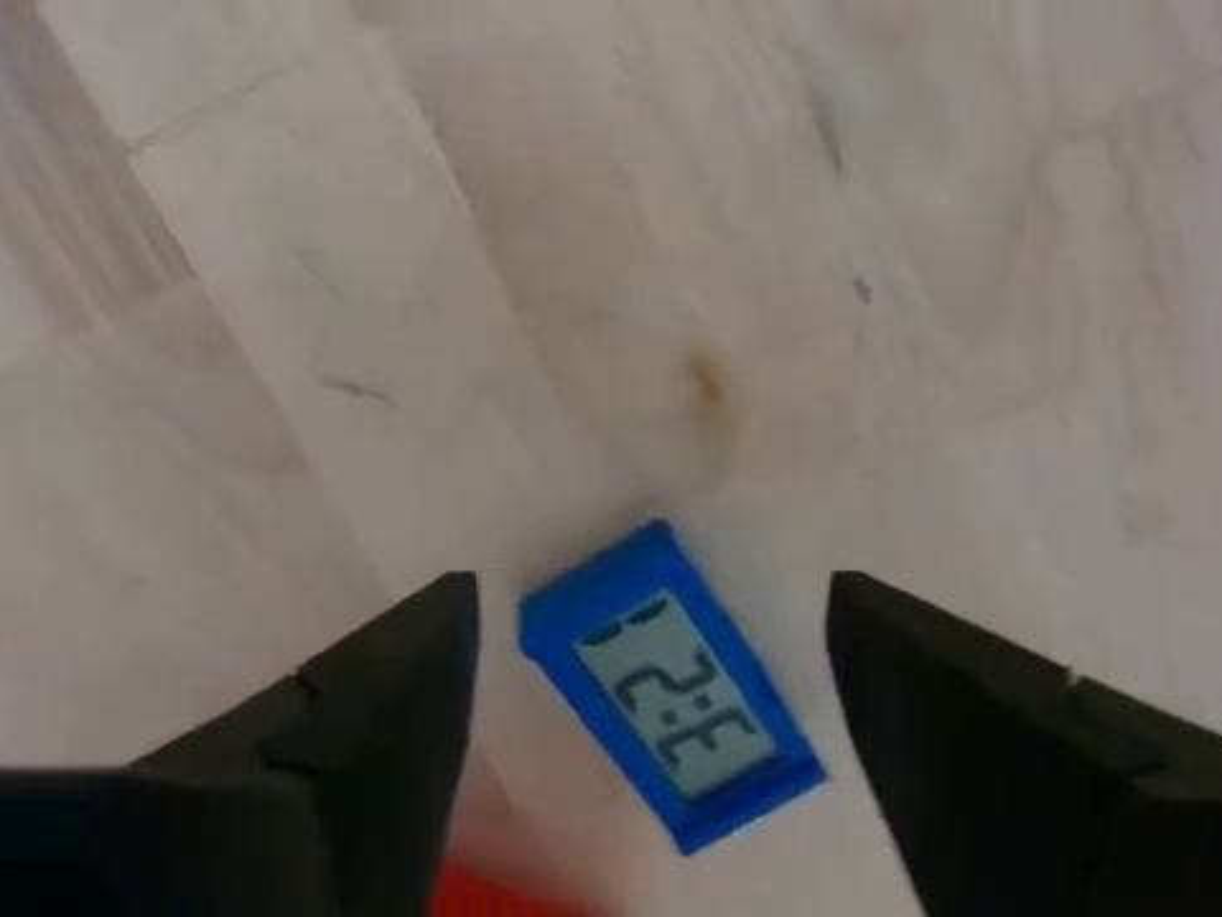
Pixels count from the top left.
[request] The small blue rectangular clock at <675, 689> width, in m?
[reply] 0.034 m
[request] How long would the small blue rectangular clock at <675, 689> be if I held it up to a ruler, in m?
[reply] 0.063 m
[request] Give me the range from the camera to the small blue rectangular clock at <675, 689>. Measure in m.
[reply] 0.159 m
